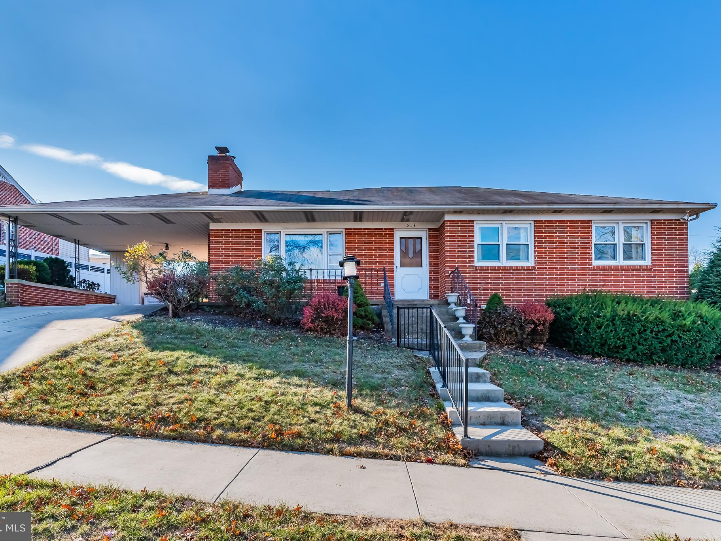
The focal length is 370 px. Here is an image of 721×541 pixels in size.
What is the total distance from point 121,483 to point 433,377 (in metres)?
4.71

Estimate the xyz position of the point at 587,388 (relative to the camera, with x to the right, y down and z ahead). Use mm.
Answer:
(3899, 2027, 6521)

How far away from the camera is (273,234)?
37.7ft

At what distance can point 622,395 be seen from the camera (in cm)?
632

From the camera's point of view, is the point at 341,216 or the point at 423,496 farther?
the point at 341,216

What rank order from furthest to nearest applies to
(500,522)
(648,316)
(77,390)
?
(648,316) → (77,390) → (500,522)

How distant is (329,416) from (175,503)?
2.21 meters

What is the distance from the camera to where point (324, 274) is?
11.4m

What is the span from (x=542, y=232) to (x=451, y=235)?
2.65 m

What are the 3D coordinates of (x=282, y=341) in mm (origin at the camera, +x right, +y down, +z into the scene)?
(-1647, 1492, 7702)

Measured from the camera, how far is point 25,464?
10.9 ft

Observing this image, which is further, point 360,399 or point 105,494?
point 360,399

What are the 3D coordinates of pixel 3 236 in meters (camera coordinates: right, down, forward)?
(-18.65, -1.76, 18.65)

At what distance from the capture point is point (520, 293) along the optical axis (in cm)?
1065

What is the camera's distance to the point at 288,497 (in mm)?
3114

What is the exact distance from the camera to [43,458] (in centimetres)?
347

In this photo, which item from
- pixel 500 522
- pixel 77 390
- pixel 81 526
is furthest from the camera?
pixel 77 390

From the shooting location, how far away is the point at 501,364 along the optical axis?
7.28m

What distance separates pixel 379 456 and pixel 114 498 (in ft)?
8.40

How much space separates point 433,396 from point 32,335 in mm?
7985

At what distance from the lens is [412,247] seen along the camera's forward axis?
1158cm

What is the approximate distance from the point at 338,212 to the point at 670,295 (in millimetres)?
9598
